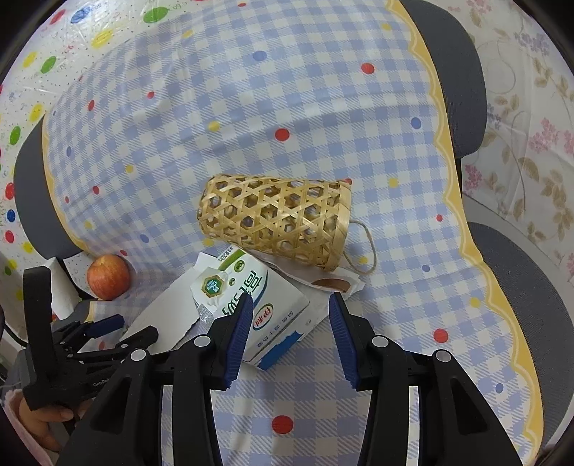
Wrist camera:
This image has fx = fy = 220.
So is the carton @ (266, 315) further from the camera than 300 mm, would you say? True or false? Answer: false
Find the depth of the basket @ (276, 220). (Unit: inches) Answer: Close to 7.0 in.
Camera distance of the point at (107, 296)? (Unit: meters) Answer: About 0.253 m from the camera.
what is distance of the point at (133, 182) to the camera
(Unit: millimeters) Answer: Its depth is about 205 mm.
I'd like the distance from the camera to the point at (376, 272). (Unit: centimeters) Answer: It's 22.2 cm away.
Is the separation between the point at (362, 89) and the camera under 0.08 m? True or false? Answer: false
